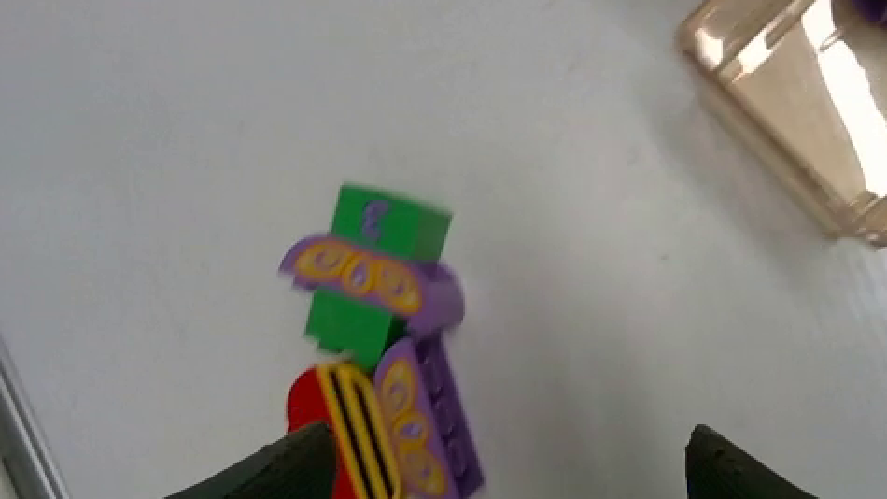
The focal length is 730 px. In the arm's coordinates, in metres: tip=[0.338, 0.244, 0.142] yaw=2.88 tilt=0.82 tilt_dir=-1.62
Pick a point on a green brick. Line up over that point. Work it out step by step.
Green brick: pixel (374, 238)
Where the gripper would land: (600, 375)
Error right in the picture ~ -0.076 m
Error up in the picture ~ 0.049 m
Picture right, in the arm's axes = (cos(yaw), sin(yaw)) = (cos(2.88), sin(2.88)) = (-0.966, 0.259)
Picture up, in the arm's axes = (-sin(yaw), cos(yaw)) = (-0.259, -0.966)
Move = error right * picture right + error up * picture up = -0.076 * (-0.966, 0.259) + 0.049 * (-0.259, -0.966) = (0.061, -0.067) m
Target = tip + move = (0.338, 0.244) + (0.061, -0.067) = (0.399, 0.177) m
Length of the move = sqrt(0.061**2 + (-0.067)**2) = 0.091 m
Already lined up (within 0.02 m)? 0.091 >= 0.02, so no
